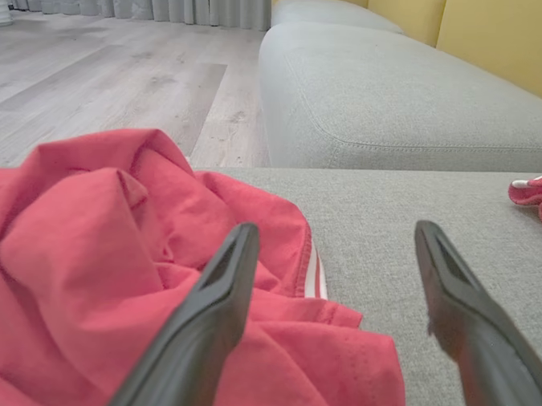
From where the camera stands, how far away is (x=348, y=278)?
0.22 m

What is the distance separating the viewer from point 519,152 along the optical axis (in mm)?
548

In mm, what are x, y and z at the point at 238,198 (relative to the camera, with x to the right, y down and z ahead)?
(-17, -2, 222)

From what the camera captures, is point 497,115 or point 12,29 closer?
point 497,115

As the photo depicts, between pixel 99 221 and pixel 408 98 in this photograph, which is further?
pixel 408 98

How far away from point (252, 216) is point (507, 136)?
51.6 centimetres

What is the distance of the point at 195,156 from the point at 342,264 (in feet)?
3.35

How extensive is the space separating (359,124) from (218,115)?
3.395 ft

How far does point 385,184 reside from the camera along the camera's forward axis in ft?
1.11

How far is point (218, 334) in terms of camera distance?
0.251 ft

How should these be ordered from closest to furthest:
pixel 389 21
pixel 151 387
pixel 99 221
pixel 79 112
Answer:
1. pixel 151 387
2. pixel 99 221
3. pixel 79 112
4. pixel 389 21

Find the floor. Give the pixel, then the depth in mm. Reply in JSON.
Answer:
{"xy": [21, 82], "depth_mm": 1732}

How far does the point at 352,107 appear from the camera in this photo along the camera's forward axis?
59.4 centimetres

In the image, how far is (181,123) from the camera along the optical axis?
1.42 metres

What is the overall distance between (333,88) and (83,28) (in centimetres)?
274.0

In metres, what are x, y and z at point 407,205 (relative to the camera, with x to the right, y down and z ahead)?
(0.109, 0.002, 0.300)

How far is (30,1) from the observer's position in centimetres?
327.9

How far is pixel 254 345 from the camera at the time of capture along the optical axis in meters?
0.13
